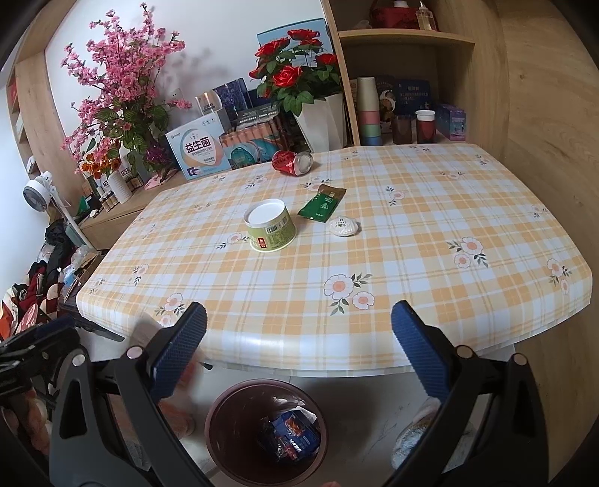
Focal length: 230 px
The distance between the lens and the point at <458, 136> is 0.607 m.
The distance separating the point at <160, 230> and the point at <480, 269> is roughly 0.704 m.
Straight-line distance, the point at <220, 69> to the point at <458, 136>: 1.036 m.
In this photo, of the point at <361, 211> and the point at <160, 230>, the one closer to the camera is the point at <361, 211>.
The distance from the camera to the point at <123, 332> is 0.332 m.
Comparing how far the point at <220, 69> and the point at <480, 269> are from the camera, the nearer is the point at <480, 269>.
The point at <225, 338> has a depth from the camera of 0.271 m.
